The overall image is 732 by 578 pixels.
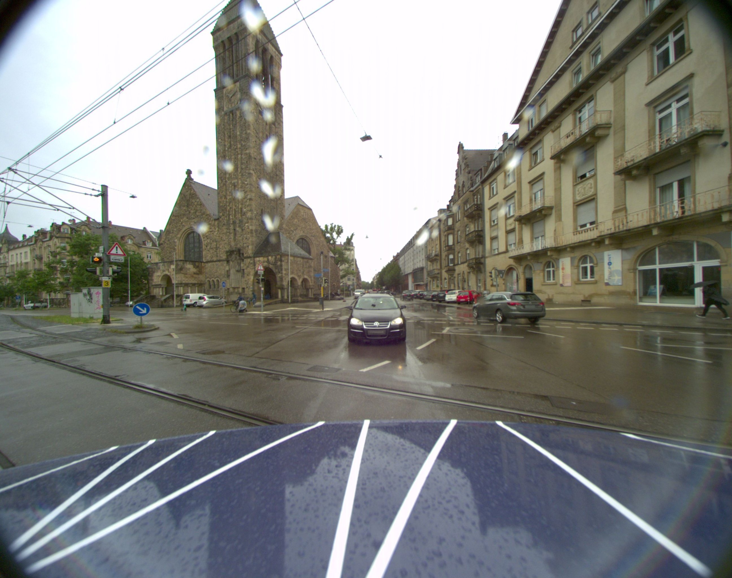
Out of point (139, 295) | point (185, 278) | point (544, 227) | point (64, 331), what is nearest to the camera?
point (64, 331)

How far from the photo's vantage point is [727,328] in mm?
10279

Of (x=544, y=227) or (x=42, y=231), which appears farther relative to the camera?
(x=42, y=231)

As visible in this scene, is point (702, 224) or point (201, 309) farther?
point (201, 309)

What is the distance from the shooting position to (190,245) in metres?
43.4

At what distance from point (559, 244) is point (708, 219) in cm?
900

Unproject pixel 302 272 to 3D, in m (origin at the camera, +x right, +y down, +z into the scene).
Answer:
(-9.53, -2.81, 37.97)

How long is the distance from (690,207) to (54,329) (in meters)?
32.2

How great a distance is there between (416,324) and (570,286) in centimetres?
1490

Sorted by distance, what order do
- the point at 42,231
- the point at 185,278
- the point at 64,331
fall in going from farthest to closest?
1. the point at 42,231
2. the point at 185,278
3. the point at 64,331

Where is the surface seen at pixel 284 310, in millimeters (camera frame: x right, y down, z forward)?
(-8392, 1862, 25927)

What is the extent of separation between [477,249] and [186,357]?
3680cm

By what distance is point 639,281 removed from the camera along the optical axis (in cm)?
1500

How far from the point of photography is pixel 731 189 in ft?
35.1

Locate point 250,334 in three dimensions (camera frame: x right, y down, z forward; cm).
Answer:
(-473, 173, 1037)

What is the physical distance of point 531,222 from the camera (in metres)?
24.2

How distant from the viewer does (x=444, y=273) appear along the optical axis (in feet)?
168

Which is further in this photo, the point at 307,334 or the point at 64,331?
the point at 64,331

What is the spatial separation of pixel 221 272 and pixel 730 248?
47.3m

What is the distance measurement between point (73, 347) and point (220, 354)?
590 cm

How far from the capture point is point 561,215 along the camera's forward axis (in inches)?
810

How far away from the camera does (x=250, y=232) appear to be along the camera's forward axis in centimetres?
3662

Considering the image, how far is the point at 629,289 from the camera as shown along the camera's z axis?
15348mm
